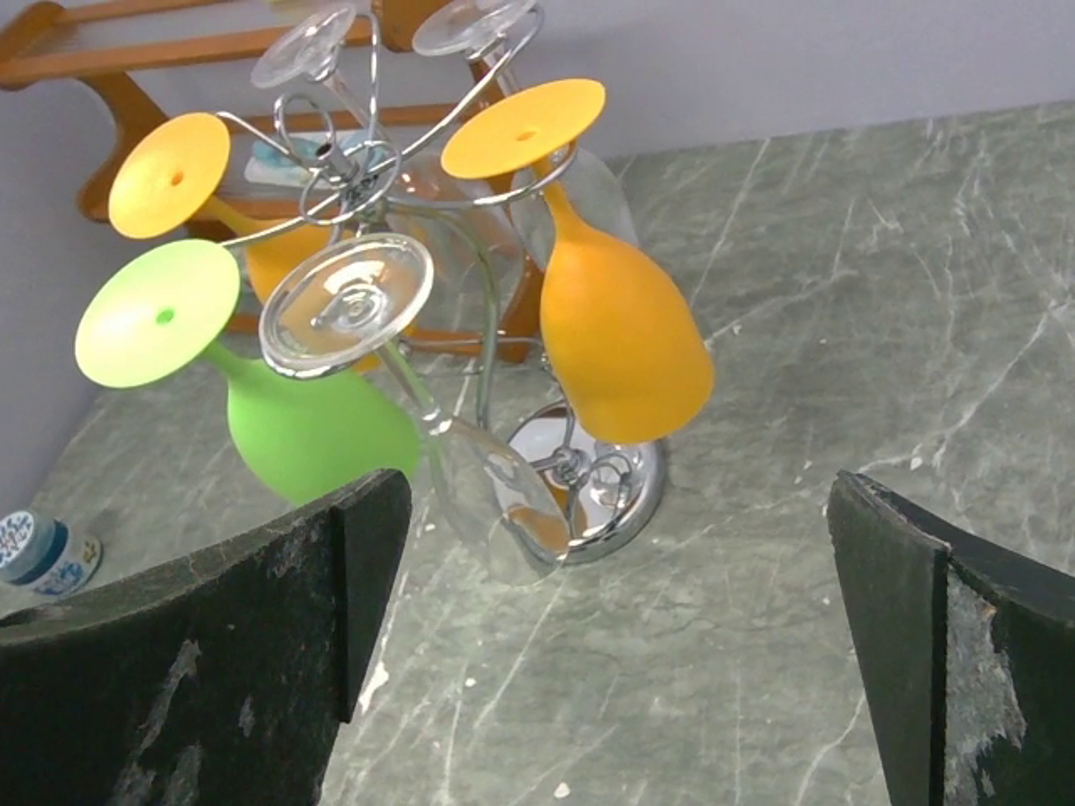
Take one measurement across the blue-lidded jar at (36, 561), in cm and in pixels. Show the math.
Real size ≈ 6.4 cm
Edges: (27, 588), (51, 520)
Apparent size = √((51 − 27)² + (588 − 520)²) = 72 px
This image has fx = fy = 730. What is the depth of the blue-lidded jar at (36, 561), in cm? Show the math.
Depth = focal length × real size / apparent size = 730 × 6.4 / 72 = 64.9 cm
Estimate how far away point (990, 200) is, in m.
0.645
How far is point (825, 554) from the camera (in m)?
0.516
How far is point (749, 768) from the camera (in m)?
0.457
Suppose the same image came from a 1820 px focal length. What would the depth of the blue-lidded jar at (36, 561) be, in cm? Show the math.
Depth = focal length × real size / apparent size = 1820 × 6.4 / 72 = 161.8 cm
